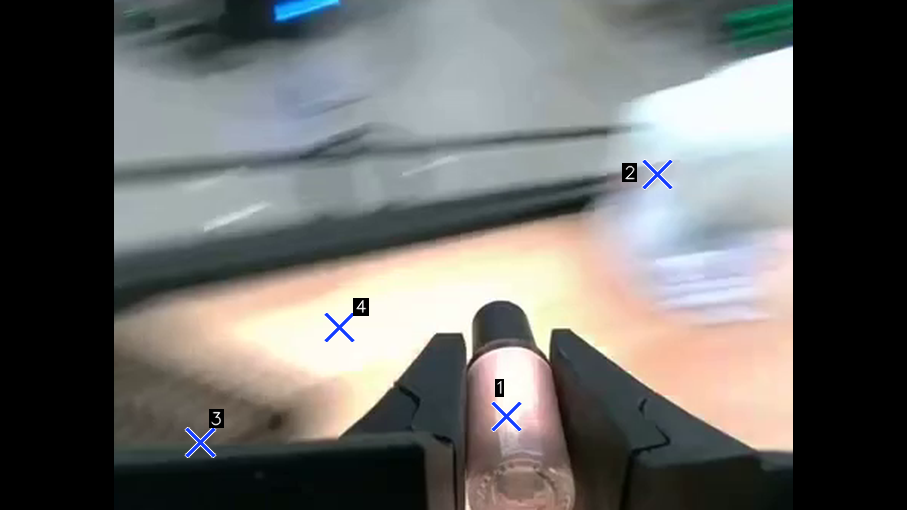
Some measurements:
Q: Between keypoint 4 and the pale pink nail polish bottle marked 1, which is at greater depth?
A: keypoint 4
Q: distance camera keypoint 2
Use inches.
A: 11.7 inches
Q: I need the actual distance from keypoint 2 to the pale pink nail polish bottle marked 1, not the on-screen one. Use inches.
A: 10.1 inches
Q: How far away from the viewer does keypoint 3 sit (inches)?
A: 7.7 inches
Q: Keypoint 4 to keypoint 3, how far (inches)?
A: 3.2 inches
